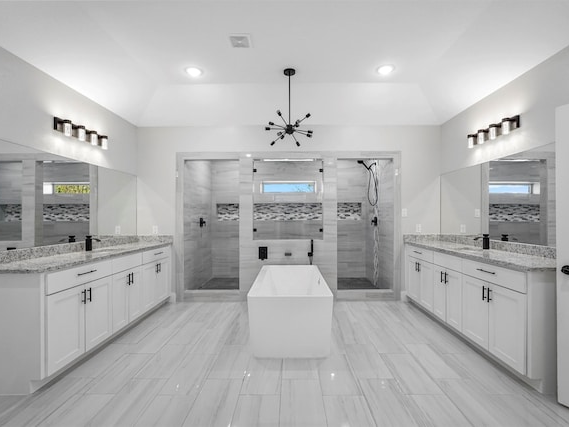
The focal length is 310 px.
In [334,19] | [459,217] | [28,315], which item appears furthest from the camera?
[459,217]

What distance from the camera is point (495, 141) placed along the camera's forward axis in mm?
3535

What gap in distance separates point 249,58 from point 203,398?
11.1ft

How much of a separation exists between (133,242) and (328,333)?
10.9 ft

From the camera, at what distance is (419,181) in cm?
471

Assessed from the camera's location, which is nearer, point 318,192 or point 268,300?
point 268,300

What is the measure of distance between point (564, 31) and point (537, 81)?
0.49 meters

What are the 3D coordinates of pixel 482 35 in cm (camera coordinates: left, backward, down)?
(-190, -290, -171)

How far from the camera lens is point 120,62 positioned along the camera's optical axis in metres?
3.47

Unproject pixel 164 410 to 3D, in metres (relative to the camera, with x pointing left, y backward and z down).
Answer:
(0.80, -2.07, 1.32)

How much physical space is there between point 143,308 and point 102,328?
83cm

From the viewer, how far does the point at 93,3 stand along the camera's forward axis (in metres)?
2.61

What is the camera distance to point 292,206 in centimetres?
525

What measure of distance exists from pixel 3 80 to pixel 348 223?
524 centimetres

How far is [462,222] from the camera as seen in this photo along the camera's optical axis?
4147 millimetres

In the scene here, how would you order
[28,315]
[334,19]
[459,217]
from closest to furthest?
[28,315]
[334,19]
[459,217]

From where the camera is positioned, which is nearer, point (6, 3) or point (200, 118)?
point (6, 3)

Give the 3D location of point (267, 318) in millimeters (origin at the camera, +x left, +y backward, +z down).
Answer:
(153, -2793, 956)

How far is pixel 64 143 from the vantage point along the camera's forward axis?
11.1 feet

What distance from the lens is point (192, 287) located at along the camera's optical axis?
519 cm

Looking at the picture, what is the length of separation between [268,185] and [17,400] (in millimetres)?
3757

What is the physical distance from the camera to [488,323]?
267 centimetres

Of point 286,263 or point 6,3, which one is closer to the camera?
point 6,3
